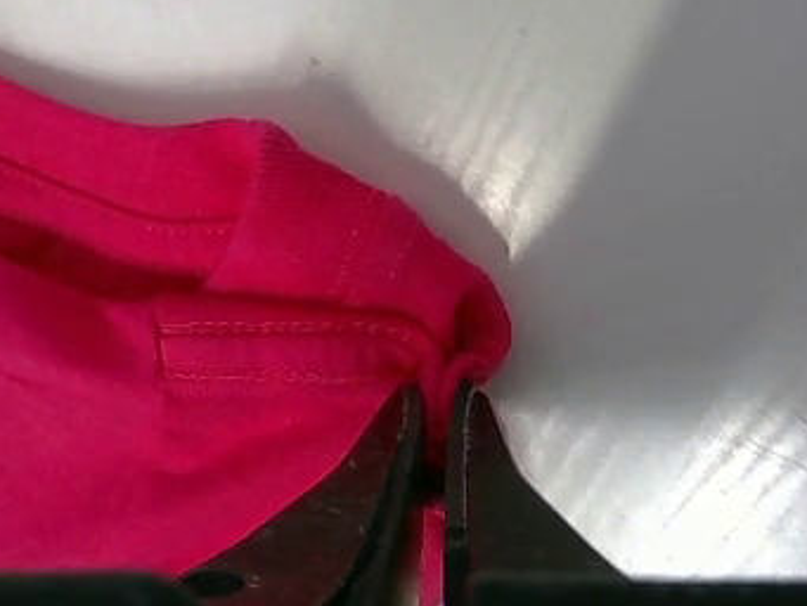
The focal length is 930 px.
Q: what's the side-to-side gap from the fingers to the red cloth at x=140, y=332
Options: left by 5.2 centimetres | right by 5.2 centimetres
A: left by 5.2 centimetres
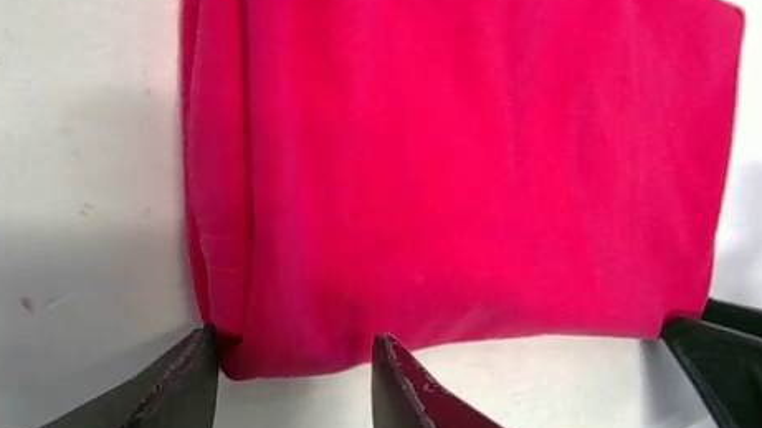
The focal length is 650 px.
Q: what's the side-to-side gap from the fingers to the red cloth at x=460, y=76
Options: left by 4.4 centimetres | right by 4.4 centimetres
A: right by 4.4 centimetres
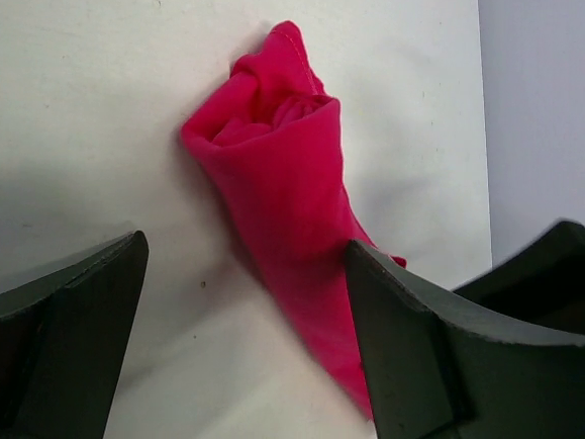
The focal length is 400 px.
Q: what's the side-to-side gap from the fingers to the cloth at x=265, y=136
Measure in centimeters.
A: right by 0.7 centimetres
